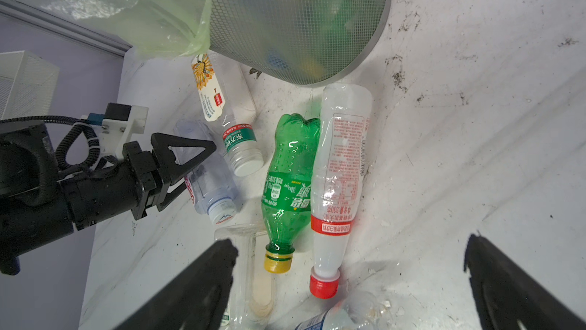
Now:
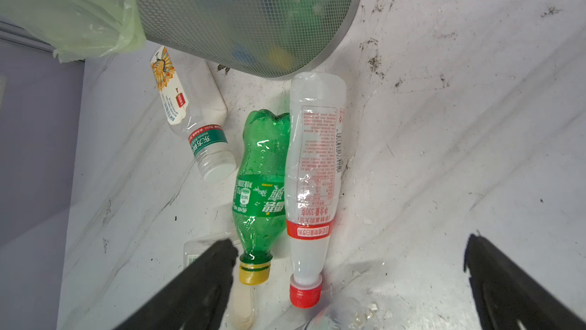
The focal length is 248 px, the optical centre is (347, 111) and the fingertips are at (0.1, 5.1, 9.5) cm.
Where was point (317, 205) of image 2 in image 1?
[341, 204]
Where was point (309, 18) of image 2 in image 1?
[341, 34]
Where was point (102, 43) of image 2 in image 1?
[173, 48]
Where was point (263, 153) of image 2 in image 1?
[294, 153]
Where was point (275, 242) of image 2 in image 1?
[297, 236]
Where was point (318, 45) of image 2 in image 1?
[346, 58]
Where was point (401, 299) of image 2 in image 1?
[413, 298]
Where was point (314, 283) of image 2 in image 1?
[333, 276]
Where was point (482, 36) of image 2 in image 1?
[502, 60]
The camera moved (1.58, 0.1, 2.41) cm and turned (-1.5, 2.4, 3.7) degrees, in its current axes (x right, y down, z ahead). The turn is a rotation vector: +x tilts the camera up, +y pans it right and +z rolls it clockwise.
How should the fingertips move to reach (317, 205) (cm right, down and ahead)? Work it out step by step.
Same point in image 1: (341, 204)
Lens distortion: small
Corrected for the turn = (341, 204) rotated by (1.5, -2.4, -3.7) degrees = (336, 197)
Parallax in x = 336 - 317 = 19 px
Pixels from centre = 336 - 347 = -11 px
Depth = (focal length × move right - pixels from centre × move ahead) / parallax = (248 × 1.58 - (-11) × 2.41) / 19 = (391.84 - (-26.51)) / 19 = 418.35 / 19 = 22.0 cm
Right of the camera ≈ -2.7 cm
Down from the camera ≈ 7.8 cm
Offset = (right, down, depth) - fingertips = (-2.7, 7.8, 22.0) - (0.1, 5.1, 9.5) = (-2.8, 2.7, 12.5) cm
Between the fingers? no
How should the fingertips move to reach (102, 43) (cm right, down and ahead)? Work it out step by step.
Same point in image 1: (173, 48)
Lens distortion: small
Corrected for the turn = (173, 48) rotated by (1.5, -2.4, -3.7) degrees = (152, 51)
Parallax in x = 152 - 102 = 50 px
Pixels from centre = 152 - 347 = -195 px
Depth = (focal length × move right - pixels from centre × move ahead) / parallax = (248 × 1.58 - (-195) × 2.41) / 50 = (391.84 - (-469.95)) / 50 = 861.79 / 50 = 17.2 cm
Right of the camera ≈ -17.1 cm
Down from the camera ≈ -4.4 cm
Offset = (right, down, depth) - fingertips = (-17.1, -4.4, 17.2) - (0.1, 5.1, 9.5) = (-17.2, -9.5, 7.7) cm
Between the fingers? no
